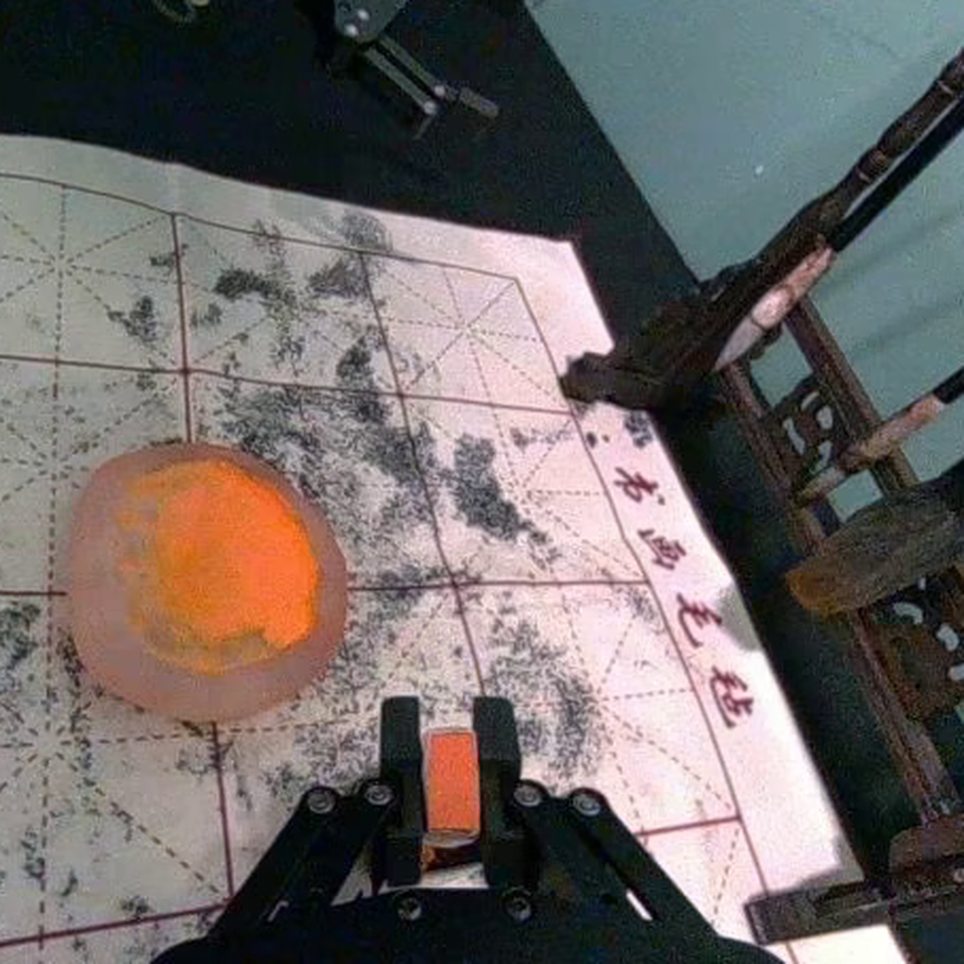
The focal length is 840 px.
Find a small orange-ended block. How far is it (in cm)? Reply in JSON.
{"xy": [451, 750], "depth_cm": 15.3}
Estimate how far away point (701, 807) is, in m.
0.32
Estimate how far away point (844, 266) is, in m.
0.48
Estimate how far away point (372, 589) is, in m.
0.32
